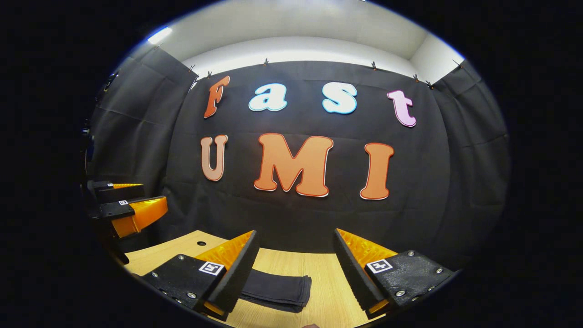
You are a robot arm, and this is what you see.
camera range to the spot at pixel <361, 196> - 0.629m.
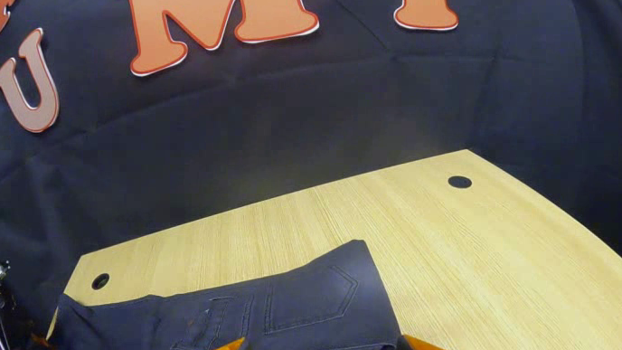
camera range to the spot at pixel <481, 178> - 0.589m.
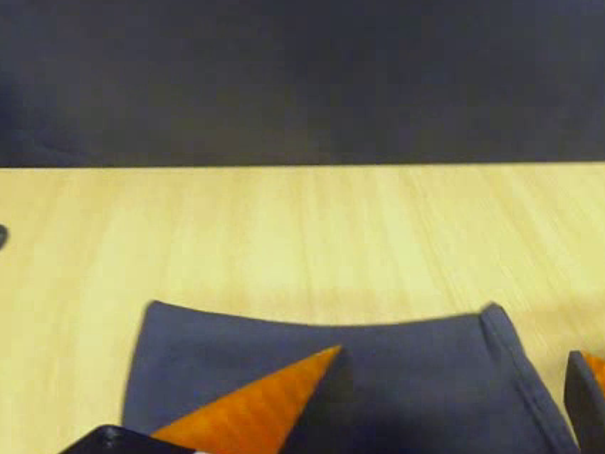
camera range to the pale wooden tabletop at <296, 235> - 0.479m.
